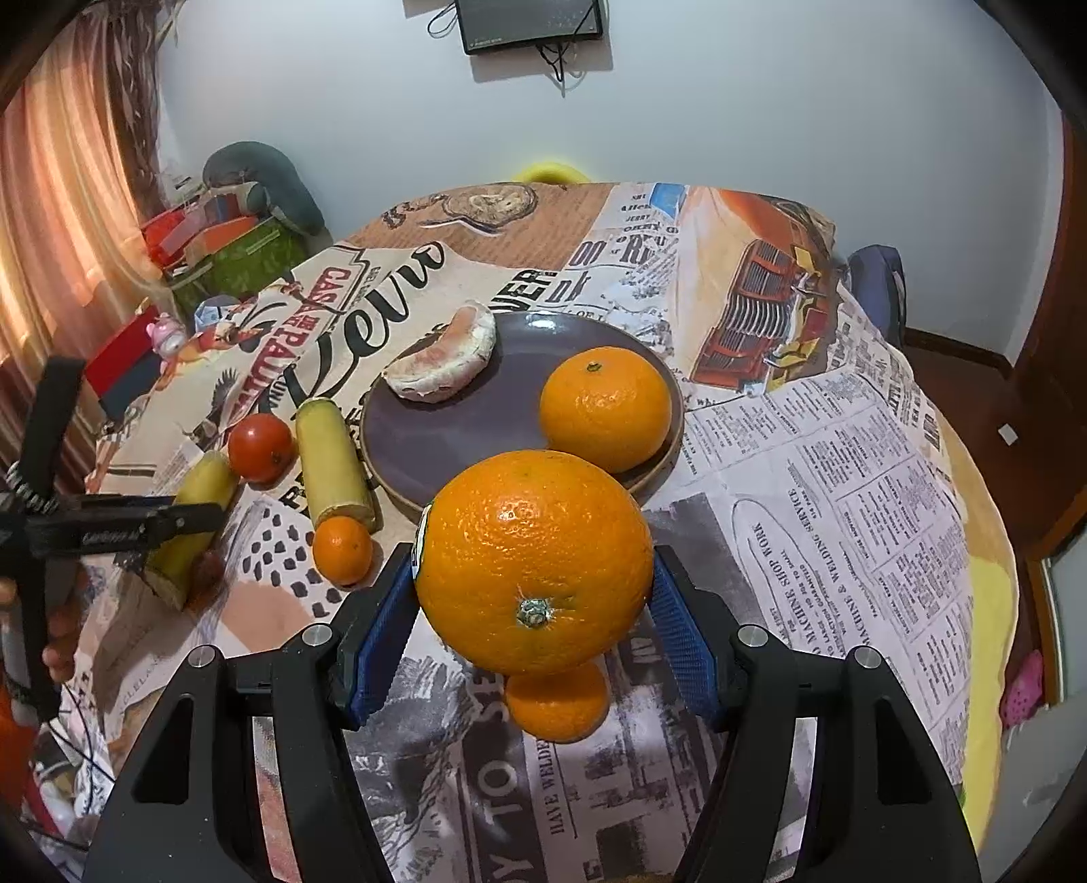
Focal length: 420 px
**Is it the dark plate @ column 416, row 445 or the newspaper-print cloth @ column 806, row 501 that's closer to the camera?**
the newspaper-print cloth

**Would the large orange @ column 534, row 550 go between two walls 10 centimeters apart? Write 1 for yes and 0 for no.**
1

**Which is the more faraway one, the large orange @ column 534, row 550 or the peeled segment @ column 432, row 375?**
the peeled segment

